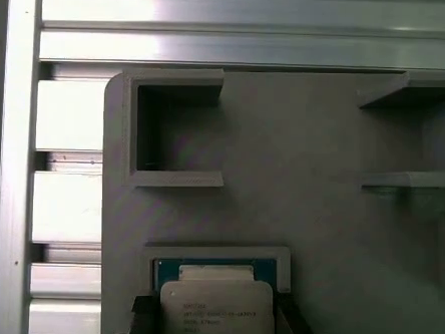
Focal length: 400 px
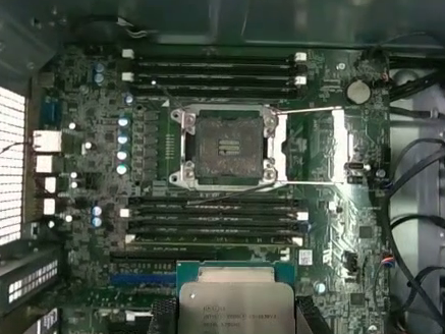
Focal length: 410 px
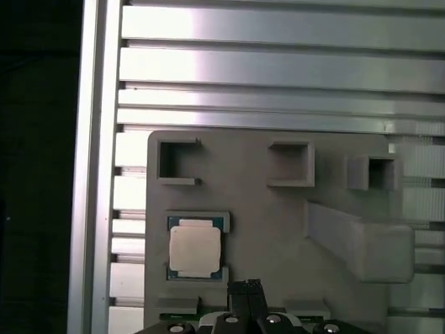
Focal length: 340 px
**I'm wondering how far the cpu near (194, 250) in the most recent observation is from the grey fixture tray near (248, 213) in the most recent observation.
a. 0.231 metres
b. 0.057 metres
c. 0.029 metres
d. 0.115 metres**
b

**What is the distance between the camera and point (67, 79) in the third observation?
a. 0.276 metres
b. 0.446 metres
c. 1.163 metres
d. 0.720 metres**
c

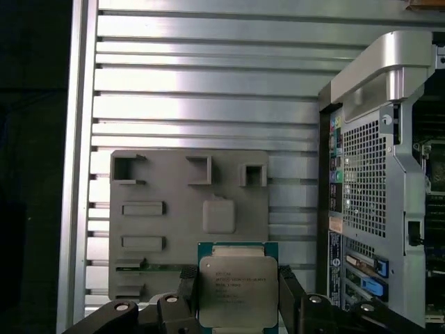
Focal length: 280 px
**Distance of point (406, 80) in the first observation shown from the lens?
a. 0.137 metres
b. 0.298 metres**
a

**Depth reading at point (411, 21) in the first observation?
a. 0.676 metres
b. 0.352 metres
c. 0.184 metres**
c

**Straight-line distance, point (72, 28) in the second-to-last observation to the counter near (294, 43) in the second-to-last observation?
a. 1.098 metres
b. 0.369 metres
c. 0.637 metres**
a

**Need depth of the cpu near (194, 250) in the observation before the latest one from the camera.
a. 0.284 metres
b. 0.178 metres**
a

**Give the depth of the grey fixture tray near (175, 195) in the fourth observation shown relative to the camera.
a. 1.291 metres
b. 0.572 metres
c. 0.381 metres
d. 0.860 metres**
c

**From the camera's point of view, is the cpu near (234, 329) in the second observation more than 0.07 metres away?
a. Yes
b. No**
a

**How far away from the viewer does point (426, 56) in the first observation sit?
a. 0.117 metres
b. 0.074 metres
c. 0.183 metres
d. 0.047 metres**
c

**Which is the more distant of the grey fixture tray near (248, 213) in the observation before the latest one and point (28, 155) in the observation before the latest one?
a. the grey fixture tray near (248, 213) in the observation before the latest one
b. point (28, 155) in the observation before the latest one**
b

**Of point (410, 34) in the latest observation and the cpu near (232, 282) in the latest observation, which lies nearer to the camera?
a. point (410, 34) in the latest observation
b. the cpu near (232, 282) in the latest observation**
b

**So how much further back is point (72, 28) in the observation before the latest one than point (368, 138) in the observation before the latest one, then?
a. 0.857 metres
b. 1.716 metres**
a

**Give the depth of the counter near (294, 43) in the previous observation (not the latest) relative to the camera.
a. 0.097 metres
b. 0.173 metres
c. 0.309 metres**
c

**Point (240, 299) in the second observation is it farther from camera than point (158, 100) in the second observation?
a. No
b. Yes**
a

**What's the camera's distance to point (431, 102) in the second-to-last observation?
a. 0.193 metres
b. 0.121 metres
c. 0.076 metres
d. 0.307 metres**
d

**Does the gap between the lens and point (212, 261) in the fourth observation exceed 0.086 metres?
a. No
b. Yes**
b

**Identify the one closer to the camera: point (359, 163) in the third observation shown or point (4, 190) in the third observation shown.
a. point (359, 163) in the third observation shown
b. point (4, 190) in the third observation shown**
a

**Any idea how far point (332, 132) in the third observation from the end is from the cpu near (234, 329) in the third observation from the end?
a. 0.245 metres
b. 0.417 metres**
a

